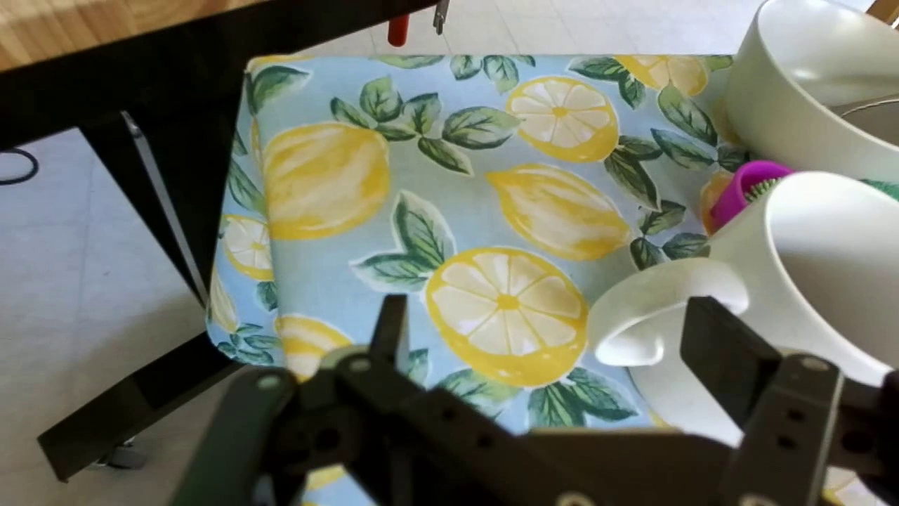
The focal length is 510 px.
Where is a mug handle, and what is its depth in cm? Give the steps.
Location: (654, 292)
Endpoints: (595, 347), (731, 267)
Apparent size = √((731 − 595)² + (347 − 267)²) = 158 px
Physical size ≈ 5.6 cm
Depth = focal length × physical size / apparent size = 510 × 5.6 / 158 = 18.1 cm
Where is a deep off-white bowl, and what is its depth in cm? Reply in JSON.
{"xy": [816, 62], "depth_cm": 37.3}
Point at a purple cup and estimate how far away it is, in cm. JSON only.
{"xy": [756, 171], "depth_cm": 29.4}
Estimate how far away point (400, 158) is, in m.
0.279
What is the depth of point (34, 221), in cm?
98.6
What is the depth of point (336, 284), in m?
0.231
